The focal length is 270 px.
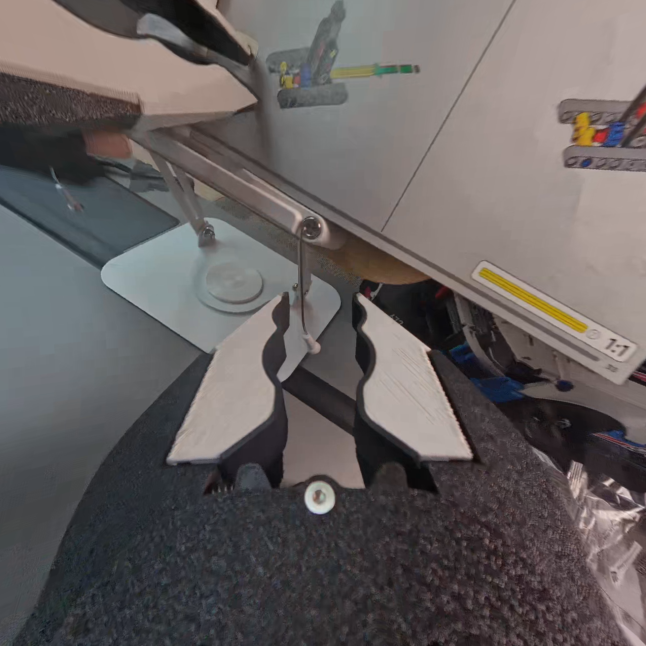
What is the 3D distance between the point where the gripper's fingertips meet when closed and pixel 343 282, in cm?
22.5

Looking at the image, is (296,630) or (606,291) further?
(606,291)

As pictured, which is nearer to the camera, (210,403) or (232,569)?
(232,569)

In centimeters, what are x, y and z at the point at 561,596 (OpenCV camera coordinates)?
(3.8, 4.3, 4.3)

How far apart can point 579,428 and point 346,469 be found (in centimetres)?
21.2

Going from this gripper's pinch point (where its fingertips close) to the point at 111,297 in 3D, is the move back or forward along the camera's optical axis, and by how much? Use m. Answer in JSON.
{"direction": "forward", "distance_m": 0.113}

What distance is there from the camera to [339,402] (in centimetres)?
26.6

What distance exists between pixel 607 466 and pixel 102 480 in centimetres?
37.1

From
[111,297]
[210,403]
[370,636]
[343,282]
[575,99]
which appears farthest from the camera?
[343,282]

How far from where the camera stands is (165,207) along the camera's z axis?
0.366 m

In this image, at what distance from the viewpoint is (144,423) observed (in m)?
0.069

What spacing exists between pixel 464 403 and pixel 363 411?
29mm

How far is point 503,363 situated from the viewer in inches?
9.83

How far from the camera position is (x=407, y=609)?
0.039 metres

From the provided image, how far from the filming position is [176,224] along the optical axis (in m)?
0.351

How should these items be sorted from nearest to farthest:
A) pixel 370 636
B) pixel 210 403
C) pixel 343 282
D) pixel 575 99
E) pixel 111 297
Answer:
pixel 370 636
pixel 210 403
pixel 575 99
pixel 111 297
pixel 343 282

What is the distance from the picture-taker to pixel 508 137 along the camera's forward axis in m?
0.111

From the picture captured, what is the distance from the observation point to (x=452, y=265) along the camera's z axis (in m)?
0.132

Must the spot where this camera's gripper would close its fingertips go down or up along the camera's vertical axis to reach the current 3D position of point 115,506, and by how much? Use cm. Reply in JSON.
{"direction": "down", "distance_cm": 5.1}

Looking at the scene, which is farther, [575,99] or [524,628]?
[575,99]

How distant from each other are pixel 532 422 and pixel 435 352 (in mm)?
257

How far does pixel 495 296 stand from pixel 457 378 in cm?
7.0

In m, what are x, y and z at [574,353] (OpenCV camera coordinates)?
(0.121, 0.014, 0.130)

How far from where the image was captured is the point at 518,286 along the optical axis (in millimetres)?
128

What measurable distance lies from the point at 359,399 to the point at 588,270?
12.2 cm

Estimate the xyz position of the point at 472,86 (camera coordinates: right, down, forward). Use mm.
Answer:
(60, -94, 108)

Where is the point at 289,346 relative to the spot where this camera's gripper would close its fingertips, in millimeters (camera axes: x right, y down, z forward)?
(-35, 39, 131)
